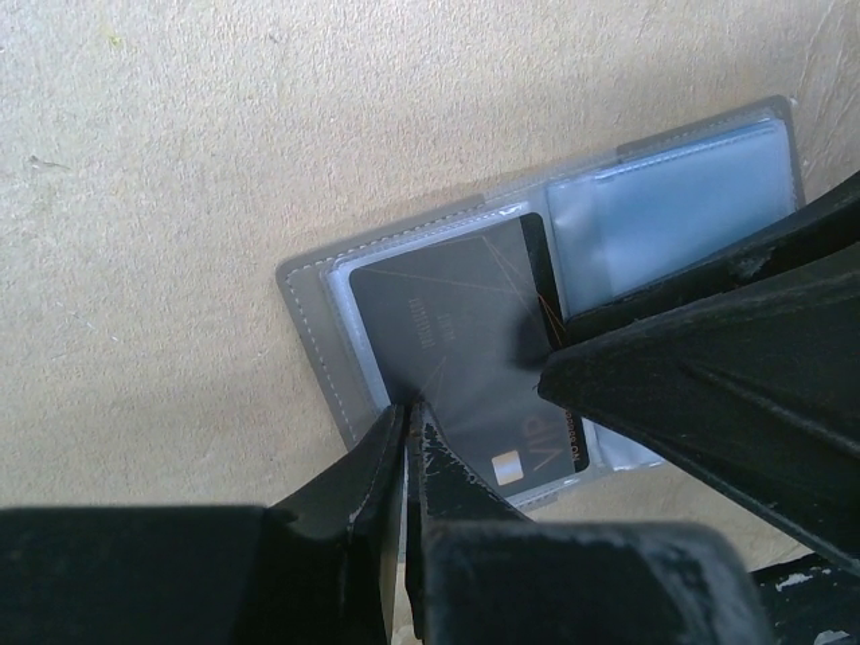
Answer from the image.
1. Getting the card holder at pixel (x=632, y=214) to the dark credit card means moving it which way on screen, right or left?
left
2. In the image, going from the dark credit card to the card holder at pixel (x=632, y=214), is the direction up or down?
up
